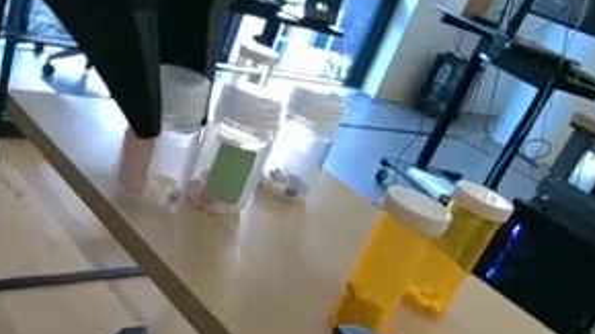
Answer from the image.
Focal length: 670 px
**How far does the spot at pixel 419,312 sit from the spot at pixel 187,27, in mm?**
about 183 millimetres

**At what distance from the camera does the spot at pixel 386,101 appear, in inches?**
about 217.2 inches

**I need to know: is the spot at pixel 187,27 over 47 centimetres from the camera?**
no

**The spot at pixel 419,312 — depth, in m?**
about 0.326 metres

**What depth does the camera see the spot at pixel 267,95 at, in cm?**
about 33.9 centimetres

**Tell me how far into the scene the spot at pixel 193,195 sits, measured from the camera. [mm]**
about 336 millimetres

